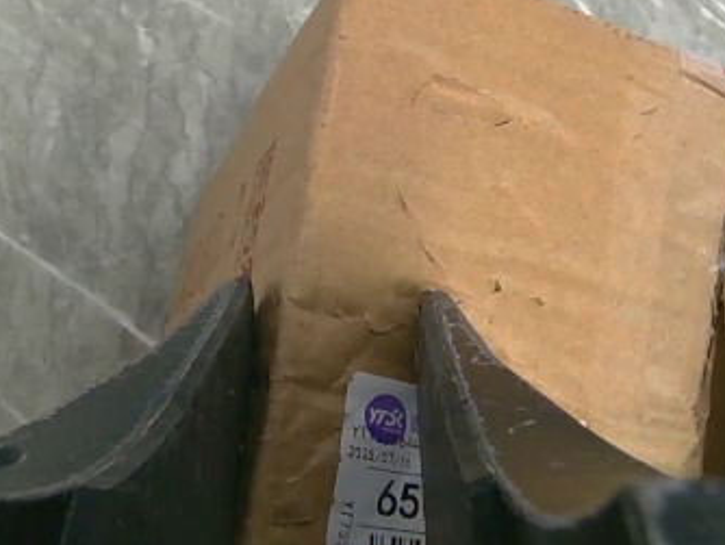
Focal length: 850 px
### What distance separates the point at column 281, row 411 from the camera?
9.2cm.

### What distance separates the point at column 87, row 1 from the camera?
32.4cm.

### What distance separates the point at column 370, row 265 from the camera?
14.5cm.

### What distance separates the point at column 92, row 313 from the camera?
30.3cm.

### What distance separates the point at column 604, row 463 from the camera?
7.9cm.

### What distance separates the point at column 118, row 424 from the camera?
8.6cm.

### Next, the distance between the point at column 370, row 265 and the point at column 87, row 1.
23.4cm.

